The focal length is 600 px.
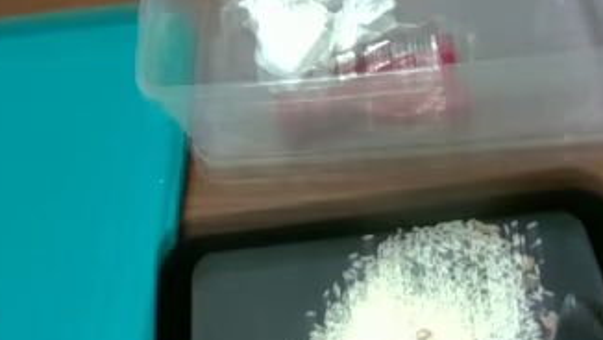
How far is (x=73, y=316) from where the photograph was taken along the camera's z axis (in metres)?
0.400

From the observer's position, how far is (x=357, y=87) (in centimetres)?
34.5

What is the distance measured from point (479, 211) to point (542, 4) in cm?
17.4

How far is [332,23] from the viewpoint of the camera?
1.453 ft

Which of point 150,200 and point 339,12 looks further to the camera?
point 339,12

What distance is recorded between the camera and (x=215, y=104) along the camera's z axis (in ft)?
1.172

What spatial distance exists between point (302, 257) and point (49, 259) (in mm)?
180

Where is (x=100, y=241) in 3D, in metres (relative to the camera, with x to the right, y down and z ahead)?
(-0.142, 0.050, 0.423)

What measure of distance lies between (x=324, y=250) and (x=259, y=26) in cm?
18.8

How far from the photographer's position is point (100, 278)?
0.410 m

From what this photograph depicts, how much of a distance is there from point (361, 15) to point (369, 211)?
0.510ft

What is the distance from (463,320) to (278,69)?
207 mm

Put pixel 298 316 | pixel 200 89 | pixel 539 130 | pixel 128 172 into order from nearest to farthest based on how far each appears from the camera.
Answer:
1. pixel 200 89
2. pixel 298 316
3. pixel 539 130
4. pixel 128 172

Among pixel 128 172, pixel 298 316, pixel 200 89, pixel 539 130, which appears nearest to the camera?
pixel 200 89

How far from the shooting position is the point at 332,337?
14.63 inches

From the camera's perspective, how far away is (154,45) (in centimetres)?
37.3

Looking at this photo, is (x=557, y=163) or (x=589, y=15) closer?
(x=557, y=163)

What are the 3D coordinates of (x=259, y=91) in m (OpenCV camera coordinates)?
(-0.024, -0.046, 0.343)

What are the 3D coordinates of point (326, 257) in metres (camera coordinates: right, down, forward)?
(0.015, 0.055, 0.394)

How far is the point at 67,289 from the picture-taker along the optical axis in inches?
16.14

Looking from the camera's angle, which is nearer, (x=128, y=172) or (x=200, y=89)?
(x=200, y=89)

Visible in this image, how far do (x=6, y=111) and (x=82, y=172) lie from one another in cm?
10.3

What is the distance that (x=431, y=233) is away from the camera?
0.391 m
